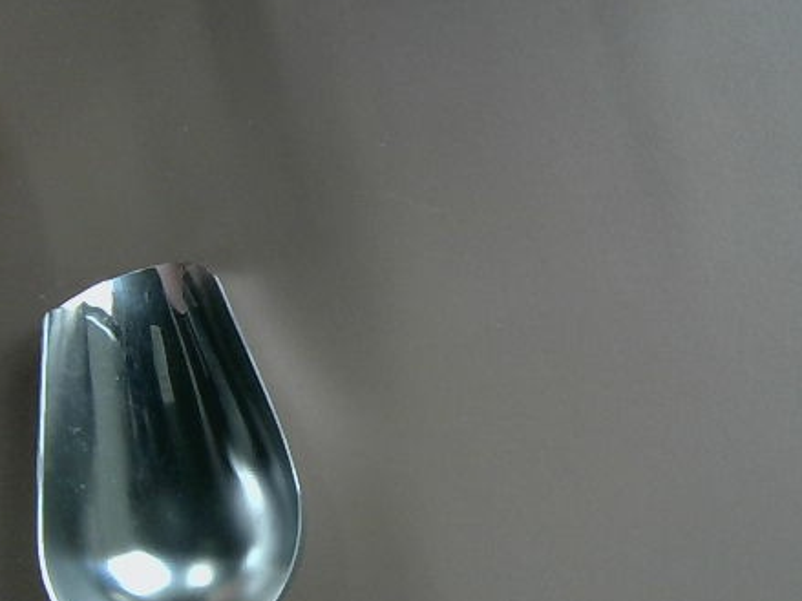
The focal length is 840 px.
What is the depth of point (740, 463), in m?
0.334
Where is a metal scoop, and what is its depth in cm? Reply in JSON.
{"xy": [170, 503], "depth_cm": 31.5}
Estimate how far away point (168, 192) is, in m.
0.338
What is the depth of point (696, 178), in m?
0.333
